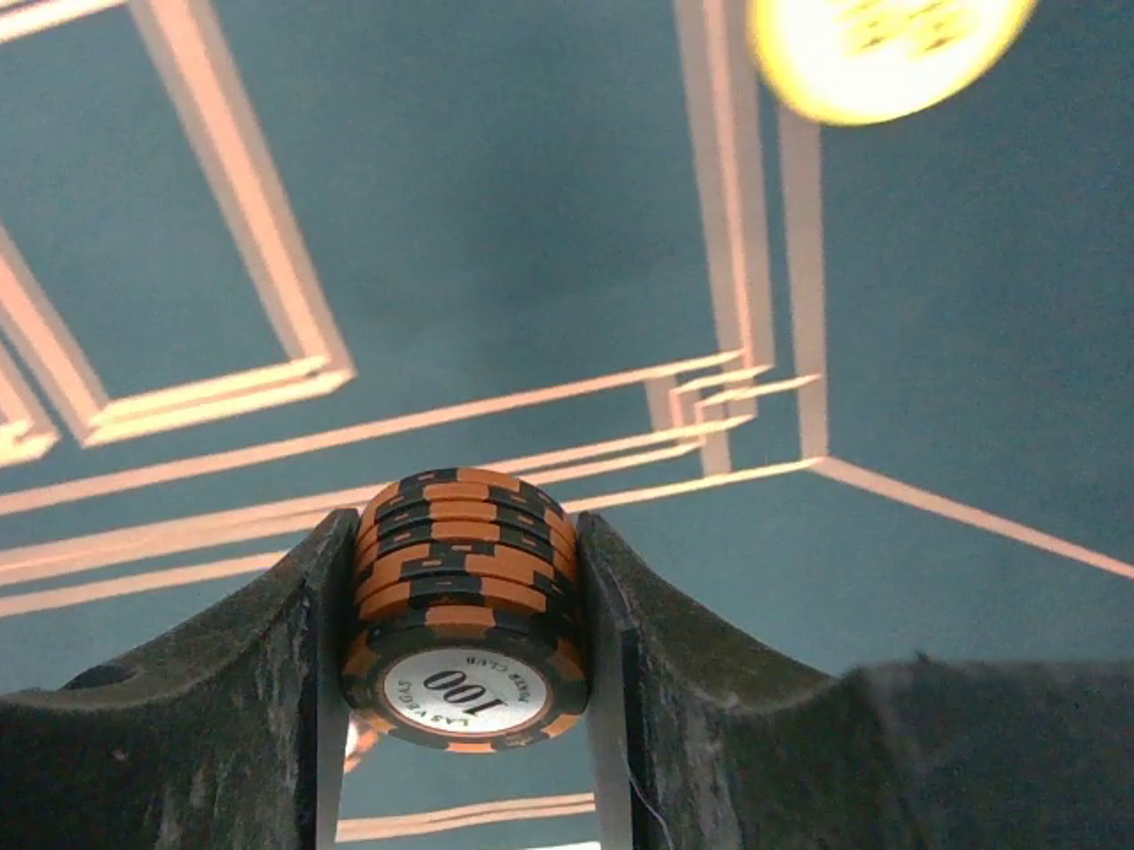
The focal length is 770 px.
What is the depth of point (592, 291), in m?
0.192
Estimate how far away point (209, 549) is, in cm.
24.4
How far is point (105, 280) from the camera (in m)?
0.194
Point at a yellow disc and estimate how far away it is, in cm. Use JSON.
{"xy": [865, 61], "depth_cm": 15.8}
